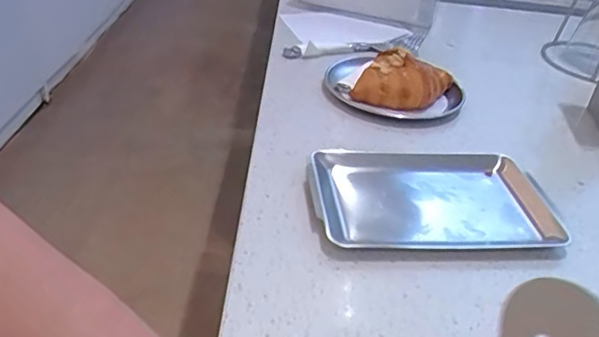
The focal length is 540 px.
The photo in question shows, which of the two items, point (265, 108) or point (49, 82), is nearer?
point (265, 108)

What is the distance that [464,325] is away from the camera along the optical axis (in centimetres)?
37.7

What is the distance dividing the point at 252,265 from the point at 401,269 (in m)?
0.114

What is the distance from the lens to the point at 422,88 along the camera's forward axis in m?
0.608

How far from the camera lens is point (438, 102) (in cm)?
63.3

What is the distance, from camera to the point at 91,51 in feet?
7.175

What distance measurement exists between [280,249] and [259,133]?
171mm

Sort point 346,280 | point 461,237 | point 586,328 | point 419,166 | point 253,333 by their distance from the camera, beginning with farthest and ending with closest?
point 419,166
point 461,237
point 346,280
point 253,333
point 586,328

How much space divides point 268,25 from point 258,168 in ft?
6.493

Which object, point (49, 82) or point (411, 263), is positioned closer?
point (411, 263)

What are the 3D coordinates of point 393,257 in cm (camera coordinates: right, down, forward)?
(7.3, 6.9, 42.1)

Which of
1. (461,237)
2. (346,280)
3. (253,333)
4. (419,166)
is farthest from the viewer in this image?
(419,166)

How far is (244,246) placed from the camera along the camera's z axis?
420 mm

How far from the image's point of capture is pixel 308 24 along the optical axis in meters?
0.888

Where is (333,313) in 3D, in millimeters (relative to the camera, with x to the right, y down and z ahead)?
(23, 100, 375)

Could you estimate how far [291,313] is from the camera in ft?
1.217

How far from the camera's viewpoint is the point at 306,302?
1.251ft

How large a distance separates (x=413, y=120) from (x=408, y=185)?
12.7cm

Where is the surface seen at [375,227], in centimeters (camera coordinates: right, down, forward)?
(6.5, 5.0, 46.4)

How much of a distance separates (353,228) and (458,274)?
92mm

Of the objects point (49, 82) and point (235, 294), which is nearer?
point (235, 294)

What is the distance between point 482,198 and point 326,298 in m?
0.200

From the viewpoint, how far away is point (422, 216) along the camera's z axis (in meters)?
0.470
